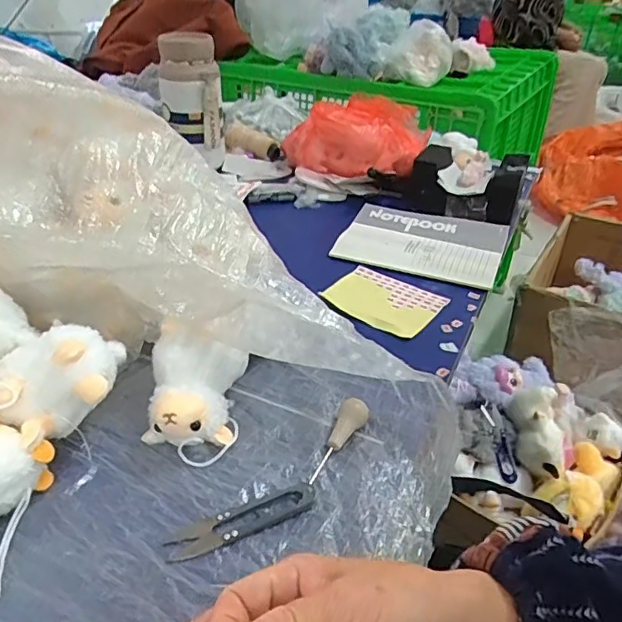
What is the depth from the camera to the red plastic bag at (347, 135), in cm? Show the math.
Opposite edges: (294, 128), (425, 149)
Physical size across the view ≈ 21.0 cm
Size in pixels = √((425 − 294)² + (149 − 128)²) = 133 px
Focal length ≈ 550 px
Distance from the camera = focal length × physical size / size in pixels = 550 × 21.0 / 133 = 86.8 cm
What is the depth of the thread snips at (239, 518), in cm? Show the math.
Opposite edges: (169, 555), (315, 495)
Physical size across the view ≈ 10.6 cm
Size in pixels = √((315 − 169)² + (555 − 495)²) = 158 px
Distance from the camera = focal length × physical size / size in pixels = 550 × 10.6 / 158 = 36.9 cm
